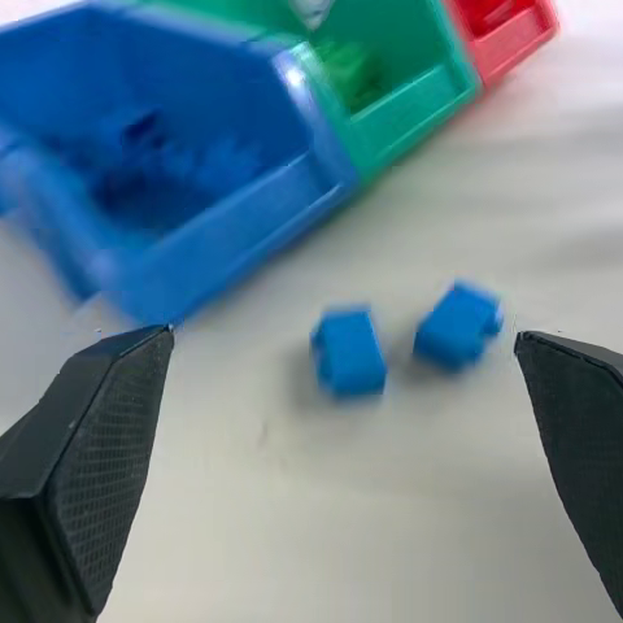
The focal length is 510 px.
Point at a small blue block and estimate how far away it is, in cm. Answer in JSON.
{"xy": [351, 364], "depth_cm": 18.2}
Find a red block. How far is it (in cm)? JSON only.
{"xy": [504, 31], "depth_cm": 30.9}
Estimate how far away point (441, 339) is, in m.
0.189
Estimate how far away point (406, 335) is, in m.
0.206
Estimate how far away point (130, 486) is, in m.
0.078
